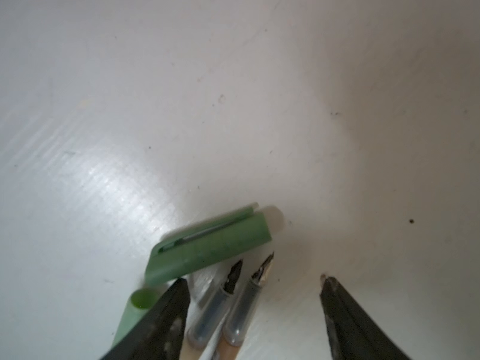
Query: Asked to hand over the right-hand one of the two as seen in the picture, which would you give, the green pen cap seen at (x=210, y=246) or the pale green open-ended tube?
Result: the green pen cap
Query: To get the pale green open-ended tube out of the picture by the longest sideways route, do I slide it left or right?
Result: right
Query: If this photo were flipped upside down, would the green pen cap seen at (x=210, y=246) appear below the pale green open-ended tube?
Result: yes
